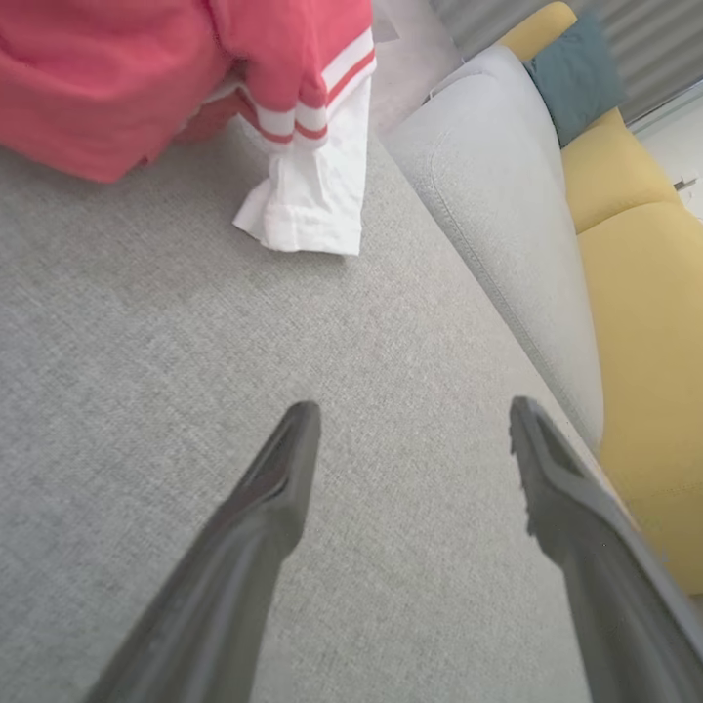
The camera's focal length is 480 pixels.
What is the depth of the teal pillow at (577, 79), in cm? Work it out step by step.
Real span ~ 42.5 cm
Edge pixels: (558, 37), (595, 119)
Apparent span = sqrt((595 - 558)**2 + (119 - 37)**2) = 90 px
Distance from the camera = focal length * real span / apparent span = 480 * 42.5 / 90 = 226.7 cm
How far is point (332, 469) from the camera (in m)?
0.188
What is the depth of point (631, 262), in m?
1.262
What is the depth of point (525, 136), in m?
1.184
